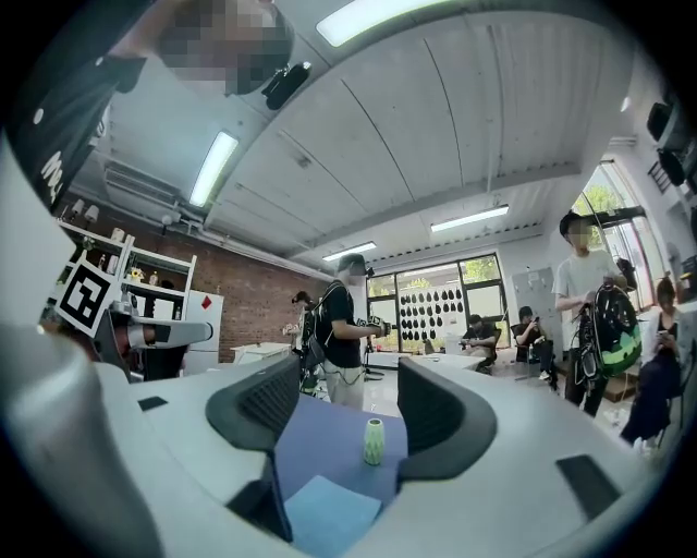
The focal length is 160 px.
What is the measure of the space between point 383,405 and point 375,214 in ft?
10.392

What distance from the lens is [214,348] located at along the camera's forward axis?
6.740 ft

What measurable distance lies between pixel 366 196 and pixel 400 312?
3274 millimetres

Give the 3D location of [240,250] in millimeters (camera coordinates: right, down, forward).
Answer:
(-2151, -533, 2980)

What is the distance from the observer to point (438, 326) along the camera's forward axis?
3779mm

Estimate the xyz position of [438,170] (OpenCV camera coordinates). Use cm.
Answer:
(119.1, -137.4, 176.1)

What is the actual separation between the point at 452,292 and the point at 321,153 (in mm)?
4054

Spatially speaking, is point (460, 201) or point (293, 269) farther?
point (293, 269)

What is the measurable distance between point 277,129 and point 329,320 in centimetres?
169.3

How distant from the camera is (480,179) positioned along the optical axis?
175.3 centimetres

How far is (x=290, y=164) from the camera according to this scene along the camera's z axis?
173.8 centimetres

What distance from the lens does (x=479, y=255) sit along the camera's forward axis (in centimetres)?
344.1

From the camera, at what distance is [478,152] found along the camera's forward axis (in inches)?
54.16

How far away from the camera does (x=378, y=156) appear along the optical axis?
5.446ft

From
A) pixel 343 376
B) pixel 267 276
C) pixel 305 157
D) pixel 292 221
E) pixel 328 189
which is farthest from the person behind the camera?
pixel 267 276

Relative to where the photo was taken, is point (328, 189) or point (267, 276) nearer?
point (328, 189)

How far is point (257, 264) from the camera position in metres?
3.623
